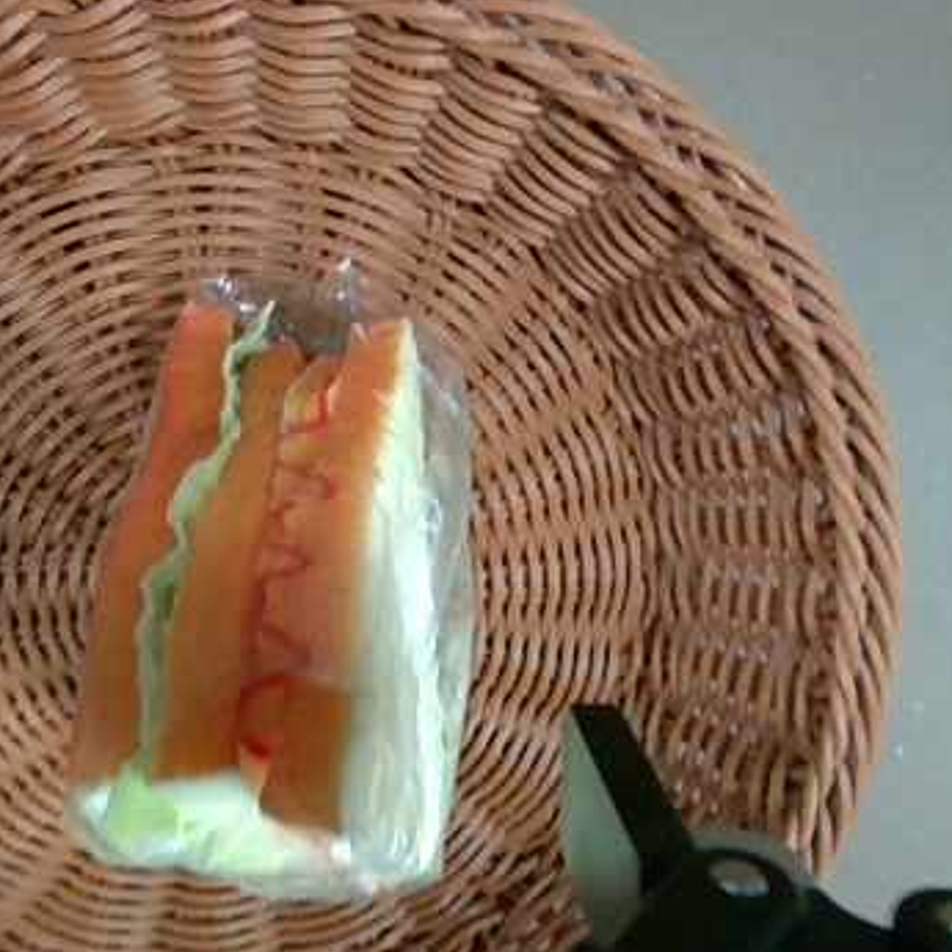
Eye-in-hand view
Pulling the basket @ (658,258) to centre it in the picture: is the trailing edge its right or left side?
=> right
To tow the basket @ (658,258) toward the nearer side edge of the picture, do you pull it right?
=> yes
